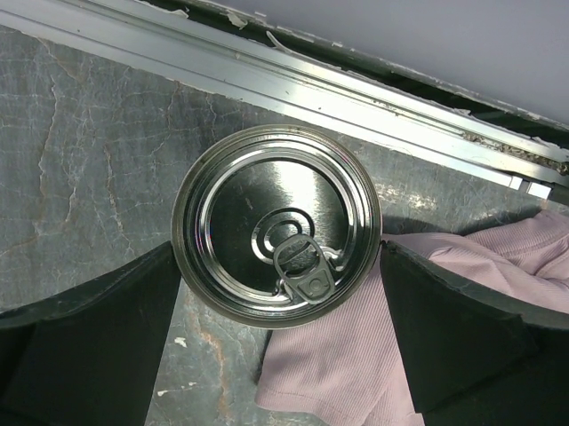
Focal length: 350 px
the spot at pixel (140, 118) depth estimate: 228 millimetres.
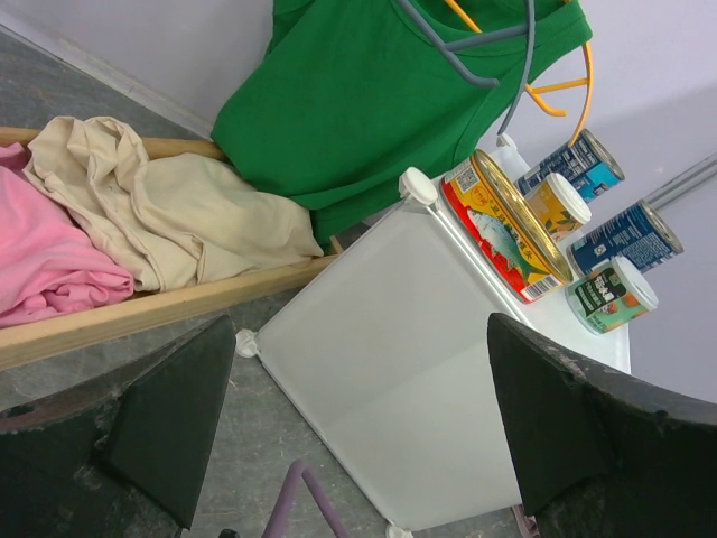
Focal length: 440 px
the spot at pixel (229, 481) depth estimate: 446 millimetres.
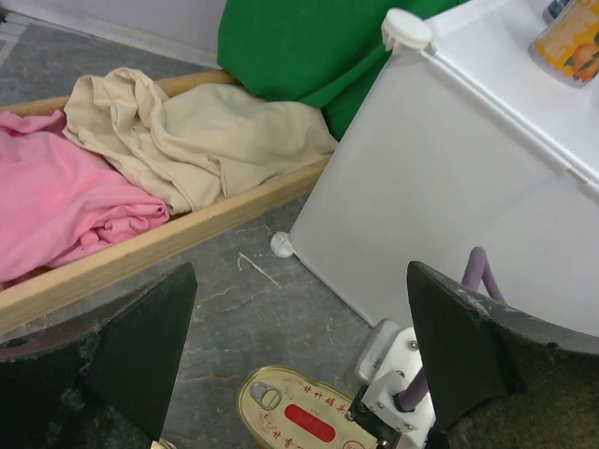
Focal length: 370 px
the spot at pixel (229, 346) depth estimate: 404 millimetres.
